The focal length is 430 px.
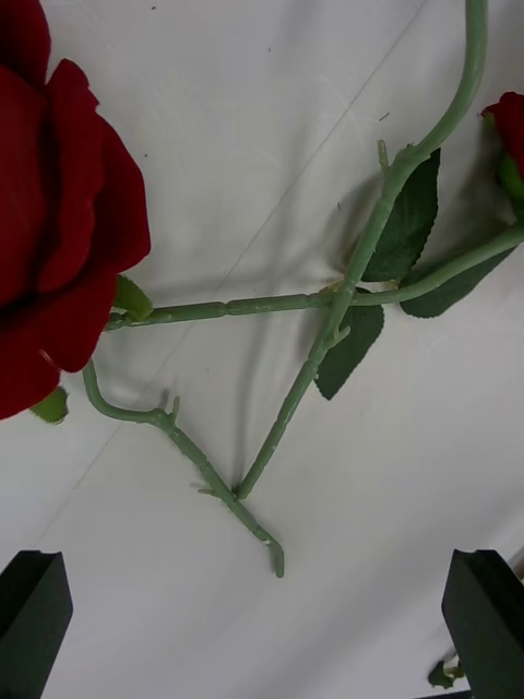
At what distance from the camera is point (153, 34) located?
113mm

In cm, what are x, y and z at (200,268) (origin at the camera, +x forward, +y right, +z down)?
(15.1, -2.1, -2.9)

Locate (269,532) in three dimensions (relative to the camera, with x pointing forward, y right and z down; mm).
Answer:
(247, 6, 106)

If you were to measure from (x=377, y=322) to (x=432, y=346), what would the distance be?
1.84 inches

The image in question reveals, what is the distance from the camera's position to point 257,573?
0.870 feet

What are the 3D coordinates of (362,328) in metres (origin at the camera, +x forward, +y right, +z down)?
(0.188, 0.045, -0.009)

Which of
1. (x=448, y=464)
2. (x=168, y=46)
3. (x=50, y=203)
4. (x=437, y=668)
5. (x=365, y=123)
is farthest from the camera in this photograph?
(x=437, y=668)

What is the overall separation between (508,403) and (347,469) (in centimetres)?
11.8

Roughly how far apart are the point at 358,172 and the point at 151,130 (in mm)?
74

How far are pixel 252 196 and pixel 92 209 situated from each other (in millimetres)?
71

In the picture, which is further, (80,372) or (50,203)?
(80,372)

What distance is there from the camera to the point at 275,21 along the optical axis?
0.121m

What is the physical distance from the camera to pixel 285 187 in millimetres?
147

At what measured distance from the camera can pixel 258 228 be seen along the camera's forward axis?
151 mm

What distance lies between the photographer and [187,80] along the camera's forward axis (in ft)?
0.397

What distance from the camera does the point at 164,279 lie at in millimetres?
148

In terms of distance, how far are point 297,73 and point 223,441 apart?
0.146 m

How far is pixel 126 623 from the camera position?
242mm

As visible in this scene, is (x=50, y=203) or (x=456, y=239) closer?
(x=50, y=203)

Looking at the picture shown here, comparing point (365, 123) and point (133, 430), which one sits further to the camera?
point (133, 430)

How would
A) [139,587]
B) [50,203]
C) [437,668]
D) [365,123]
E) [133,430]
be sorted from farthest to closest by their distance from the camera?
[437,668] > [139,587] > [133,430] > [365,123] > [50,203]

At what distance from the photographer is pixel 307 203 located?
15.3 cm

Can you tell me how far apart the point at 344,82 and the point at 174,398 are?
0.422 ft
